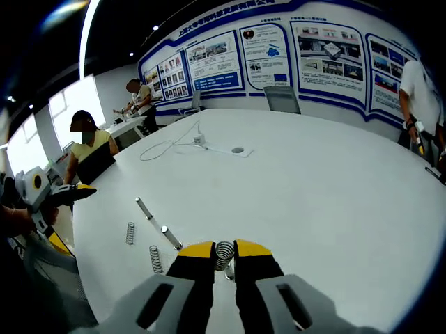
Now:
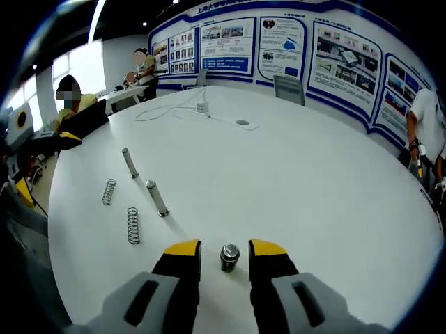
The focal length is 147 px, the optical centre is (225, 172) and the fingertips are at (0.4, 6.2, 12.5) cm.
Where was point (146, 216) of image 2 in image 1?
[165, 250]
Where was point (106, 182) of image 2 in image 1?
[127, 225]
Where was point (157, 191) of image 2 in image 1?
[170, 233]
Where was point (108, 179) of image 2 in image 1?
[127, 222]
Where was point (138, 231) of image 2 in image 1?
[160, 263]
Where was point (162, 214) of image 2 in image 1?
[177, 248]
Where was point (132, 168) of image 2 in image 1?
[146, 212]
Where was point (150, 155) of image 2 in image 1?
[160, 197]
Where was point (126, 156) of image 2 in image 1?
[139, 203]
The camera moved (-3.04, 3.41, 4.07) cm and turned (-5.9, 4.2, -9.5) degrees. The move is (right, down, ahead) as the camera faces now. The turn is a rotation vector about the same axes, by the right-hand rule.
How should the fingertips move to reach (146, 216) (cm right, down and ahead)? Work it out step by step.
Same point in image 1: (165, 250)
Lens distortion: too large to triangulate
Depth ≈ 17.8 cm
Right of the camera ≈ -11.0 cm
Down from the camera ≈ 6.1 cm
Offset = (right, down, depth) - fingertips = (-11.0, 6.1, 17.8) - (0.4, 6.2, 12.5) = (-11.4, -0.1, 5.3) cm
Between the fingers? no
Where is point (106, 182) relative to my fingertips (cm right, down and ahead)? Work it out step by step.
Same point in image 1: (127, 225)
Lens distortion: too large to triangulate
Depth ≈ 22.1 cm
Right of the camera ≈ -23.5 cm
Down from the camera ≈ 2.1 cm
Offset = (right, down, depth) - fingertips = (-23.5, 2.1, 22.1) - (0.4, 6.2, 12.5) = (-23.9, -4.1, 9.6) cm
Between the fingers? no
